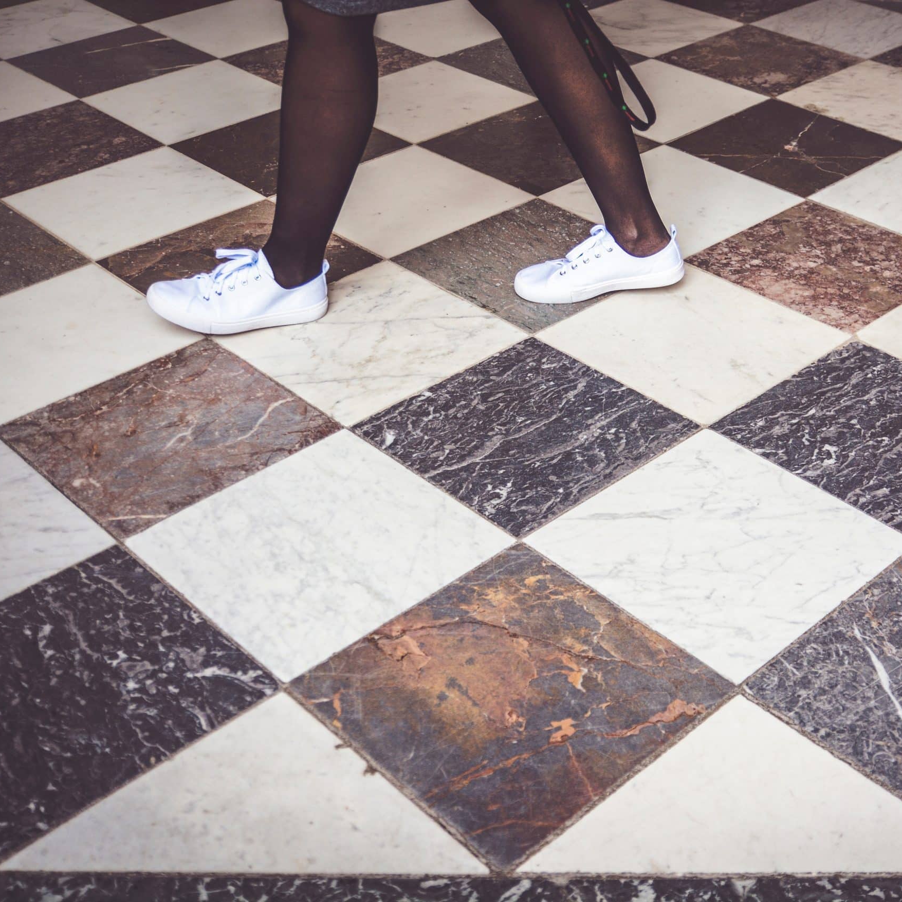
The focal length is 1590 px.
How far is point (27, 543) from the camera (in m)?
1.752
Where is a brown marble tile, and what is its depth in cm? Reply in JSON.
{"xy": [512, 700], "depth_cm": 159.1}
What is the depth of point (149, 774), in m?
1.517
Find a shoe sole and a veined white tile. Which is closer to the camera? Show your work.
Shoe sole: at (248, 322), depth ≈ 209.6 cm
Veined white tile: at (253, 813), depth ≈ 149.0 cm
Compare the depths: 149.0 < 209.6
Closer to the camera: veined white tile
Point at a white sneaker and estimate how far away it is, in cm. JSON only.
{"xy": [238, 297], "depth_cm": 208.4}
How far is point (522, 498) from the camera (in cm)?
183.1
